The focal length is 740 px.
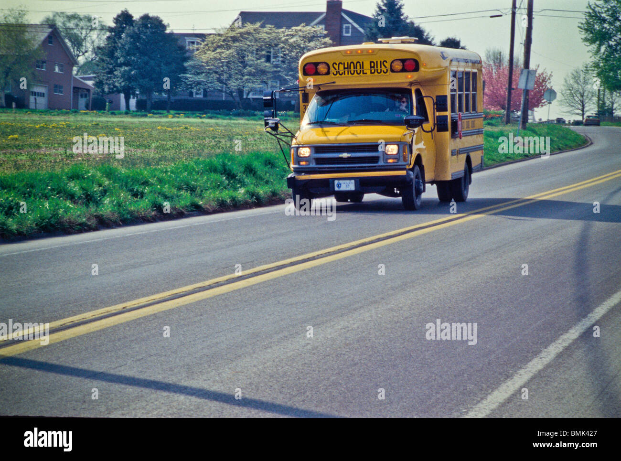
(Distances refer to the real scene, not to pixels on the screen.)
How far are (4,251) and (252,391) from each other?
21.6 feet

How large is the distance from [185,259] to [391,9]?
65.4 meters

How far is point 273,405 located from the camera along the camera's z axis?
14.6 feet

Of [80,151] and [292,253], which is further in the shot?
[80,151]

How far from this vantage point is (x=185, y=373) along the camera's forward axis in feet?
16.4

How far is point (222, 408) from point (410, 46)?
11316 millimetres

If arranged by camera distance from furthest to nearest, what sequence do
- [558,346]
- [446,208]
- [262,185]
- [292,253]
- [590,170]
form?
1. [590,170]
2. [262,185]
3. [446,208]
4. [292,253]
5. [558,346]

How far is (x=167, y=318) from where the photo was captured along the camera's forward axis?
6379 mm

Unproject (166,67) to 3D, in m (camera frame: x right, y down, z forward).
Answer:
(-15.19, -17.23, 78.44)

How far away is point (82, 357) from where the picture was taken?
5.34m

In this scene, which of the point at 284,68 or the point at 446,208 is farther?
the point at 284,68

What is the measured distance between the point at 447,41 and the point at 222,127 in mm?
28218

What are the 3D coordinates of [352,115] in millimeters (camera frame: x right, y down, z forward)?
(811, -2224, 14430)

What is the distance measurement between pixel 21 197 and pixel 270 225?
4.42 meters

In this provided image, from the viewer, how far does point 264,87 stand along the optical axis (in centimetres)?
7931

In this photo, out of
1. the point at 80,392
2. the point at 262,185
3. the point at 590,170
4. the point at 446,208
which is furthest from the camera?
the point at 590,170

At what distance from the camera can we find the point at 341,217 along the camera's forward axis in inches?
522

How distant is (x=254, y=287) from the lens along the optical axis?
24.8ft

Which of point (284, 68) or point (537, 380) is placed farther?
point (284, 68)

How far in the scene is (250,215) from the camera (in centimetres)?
1403

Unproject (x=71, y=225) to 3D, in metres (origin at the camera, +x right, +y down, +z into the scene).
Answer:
(-3.85, -0.08, 11.98)

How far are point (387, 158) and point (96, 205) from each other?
5399 millimetres

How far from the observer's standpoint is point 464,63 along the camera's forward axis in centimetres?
1636
